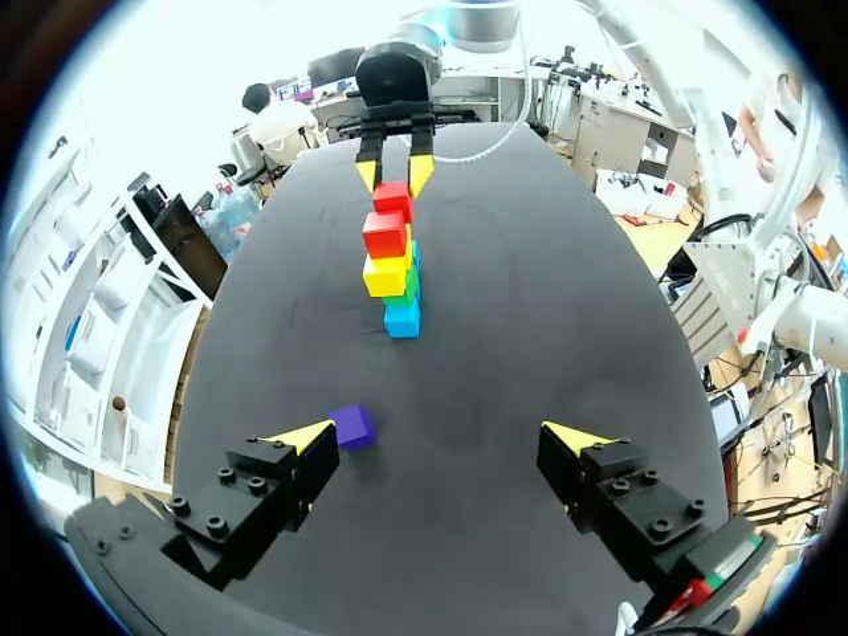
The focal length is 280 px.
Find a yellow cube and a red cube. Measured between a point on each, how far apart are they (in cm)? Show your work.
Yellow cube: pixel (384, 274), depth ≈ 22.4 cm
Red cube: pixel (384, 231), depth ≈ 20.6 cm
Offset across the image ≈ 3.2 cm
Depth offset = 22.4 - 20.6 = 1.8 cm
Straight-line distance = sqrt(offset across the image^2 + depth offset^2) = sqrt(3.2^2 + 1.8^2) = 3.7 cm
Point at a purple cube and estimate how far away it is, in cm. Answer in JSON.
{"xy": [354, 429], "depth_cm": 21.2}
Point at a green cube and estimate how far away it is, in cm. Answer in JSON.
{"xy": [392, 301], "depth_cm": 26.5}
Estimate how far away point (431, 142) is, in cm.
22.8
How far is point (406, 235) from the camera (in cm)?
23.6
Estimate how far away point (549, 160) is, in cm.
49.8
